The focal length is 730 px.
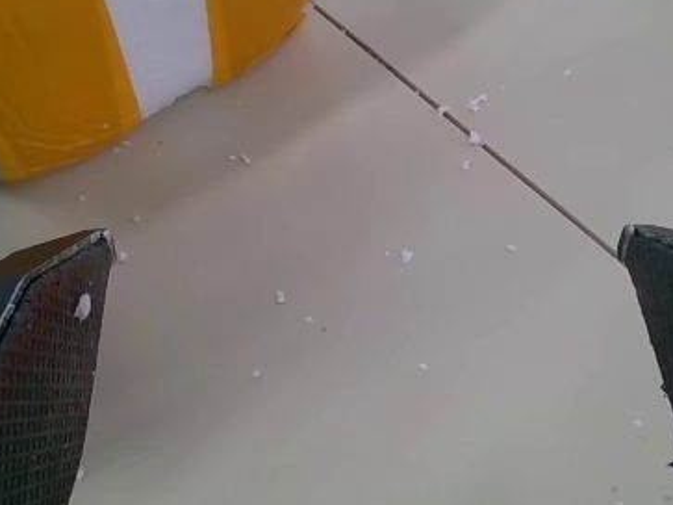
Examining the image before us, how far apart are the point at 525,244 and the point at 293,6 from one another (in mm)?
122

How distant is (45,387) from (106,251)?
2.8 centimetres

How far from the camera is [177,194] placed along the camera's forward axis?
26.1cm

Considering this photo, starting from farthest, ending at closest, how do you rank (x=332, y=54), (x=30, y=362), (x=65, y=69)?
(x=332, y=54) > (x=65, y=69) > (x=30, y=362)

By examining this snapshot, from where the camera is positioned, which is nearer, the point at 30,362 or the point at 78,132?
the point at 30,362

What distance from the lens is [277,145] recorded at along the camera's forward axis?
27.7 centimetres

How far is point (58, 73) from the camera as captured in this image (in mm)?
216

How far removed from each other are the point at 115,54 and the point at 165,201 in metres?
0.06

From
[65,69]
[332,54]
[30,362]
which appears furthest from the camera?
[332,54]

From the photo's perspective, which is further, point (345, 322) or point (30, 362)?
point (345, 322)

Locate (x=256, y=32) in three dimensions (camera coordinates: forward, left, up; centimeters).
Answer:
(26.7, 3.0, 8.2)

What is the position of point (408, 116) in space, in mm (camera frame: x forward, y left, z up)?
(288, -28, 53)

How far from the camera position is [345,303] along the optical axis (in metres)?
0.24

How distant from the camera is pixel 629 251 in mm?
104

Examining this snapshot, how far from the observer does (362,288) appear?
24.4 cm

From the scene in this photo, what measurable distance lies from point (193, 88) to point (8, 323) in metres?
0.21

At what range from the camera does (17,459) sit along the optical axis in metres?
0.07

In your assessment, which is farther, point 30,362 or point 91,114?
point 91,114

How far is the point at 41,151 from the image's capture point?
23.6cm

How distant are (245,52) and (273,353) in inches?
4.56

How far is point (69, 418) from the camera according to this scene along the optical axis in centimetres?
8.1

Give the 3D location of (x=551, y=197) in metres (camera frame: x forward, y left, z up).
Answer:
(0.261, -0.074, 0.019)

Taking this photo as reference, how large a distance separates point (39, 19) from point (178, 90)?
0.07 m
